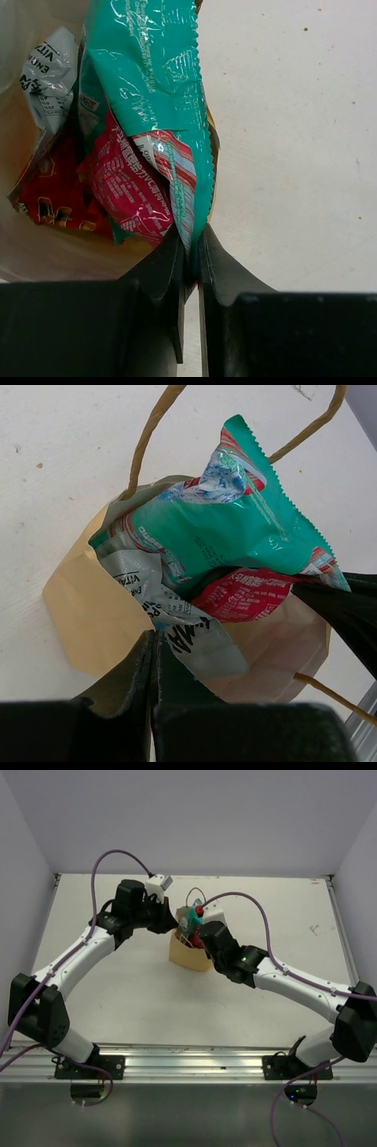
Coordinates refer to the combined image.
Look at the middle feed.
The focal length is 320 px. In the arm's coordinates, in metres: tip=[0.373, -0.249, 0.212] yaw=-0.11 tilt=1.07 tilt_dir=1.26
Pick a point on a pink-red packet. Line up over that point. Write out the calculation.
Pink-red packet: pixel (247, 595)
Where the gripper would land: (97, 638)
Gap right in the picture ≈ 0.065 m
Gap up in the picture ≈ 0.025 m
Picture right, in the arm's axes = (cos(yaw), sin(yaw)) = (cos(-0.11), sin(-0.11)) = (0.994, -0.110)
Picture up, in the arm's axes = (-sin(yaw), cos(yaw)) = (0.110, 0.994)
Move = gap right × picture right + gap up × picture up = 0.065 × (0.994, -0.110) + 0.025 × (0.110, 0.994) = (0.067, 0.018) m
Goal = tip + move = (0.373, -0.249) + (0.067, 0.018) = (0.440, -0.231) m
Length of the move = √(0.067² + 0.018²) = 0.069 m
Lined up before moving (within 0.02 m)? 0.069 ≥ 0.02, so no
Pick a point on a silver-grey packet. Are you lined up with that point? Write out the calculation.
Silver-grey packet: pixel (168, 615)
Where the gripper would land: (97, 638)
Gap right in the picture ≈ 0.015 m
Gap up in the picture ≈ 0.011 m
Picture right, in the arm's axes = (cos(yaw), sin(yaw)) = (cos(-0.11), sin(-0.11)) = (0.994, -0.110)
Picture up, in the arm's axes = (-sin(yaw), cos(yaw)) = (0.110, 0.994)
Move = gap right × picture right + gap up × picture up = 0.015 × (0.994, -0.110) + 0.011 × (0.110, 0.994) = (0.016, 0.009) m
Goal = tip + move = (0.373, -0.249) + (0.016, 0.009) = (0.389, -0.240) m
Length of the move = √(0.016² + 0.009²) = 0.018 m
Lined up (within 0.02 m)? 0.018 < 0.02, so yes
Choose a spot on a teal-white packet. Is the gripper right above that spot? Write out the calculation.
Teal-white packet: pixel (233, 522)
Where the gripper would land: (97, 638)
Gap right in the picture ≈ 0.025 m
Gap up in the picture ≈ 0.048 m
Picture right, in the arm's axes = (cos(yaw), sin(yaw)) = (cos(-0.11), sin(-0.11)) = (0.994, -0.110)
Picture up, in the arm's axes = (-sin(yaw), cos(yaw)) = (0.110, 0.994)
Move = gap right × picture right + gap up × picture up = 0.025 × (0.994, -0.110) + 0.048 × (0.110, 0.994) = (0.030, 0.045) m
Goal = tip + move = (0.373, -0.249) + (0.030, 0.045) = (0.403, -0.204) m
Length of the move = √(0.030² + 0.045²) = 0.054 m
Lined up (within 0.02 m)? 0.054 ≥ 0.02, so no
